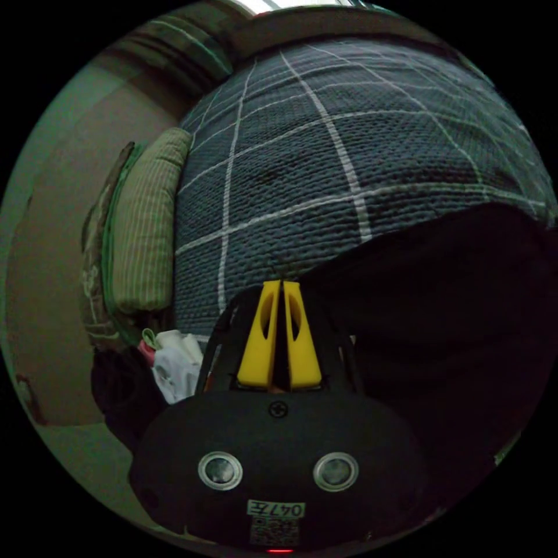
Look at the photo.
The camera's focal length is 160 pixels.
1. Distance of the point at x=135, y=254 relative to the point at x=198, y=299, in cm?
14.0 cm
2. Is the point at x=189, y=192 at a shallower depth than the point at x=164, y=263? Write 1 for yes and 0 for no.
0
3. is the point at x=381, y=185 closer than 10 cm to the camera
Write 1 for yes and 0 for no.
0
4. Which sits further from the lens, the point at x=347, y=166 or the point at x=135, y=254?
the point at x=135, y=254
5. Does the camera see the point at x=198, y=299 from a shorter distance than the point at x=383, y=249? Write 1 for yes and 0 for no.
0
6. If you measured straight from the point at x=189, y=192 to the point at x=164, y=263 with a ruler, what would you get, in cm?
17.9 cm
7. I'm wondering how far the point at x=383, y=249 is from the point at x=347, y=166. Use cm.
12.3 cm
